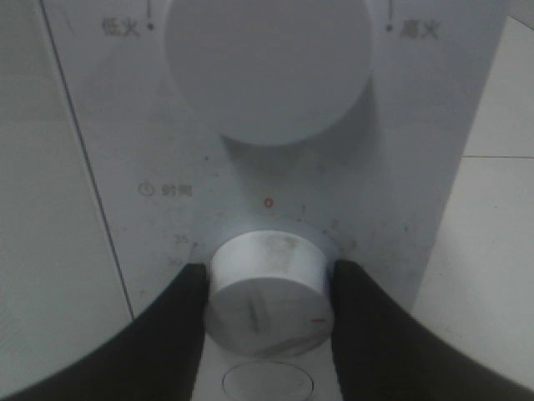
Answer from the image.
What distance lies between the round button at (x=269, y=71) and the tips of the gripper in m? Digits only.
0.070

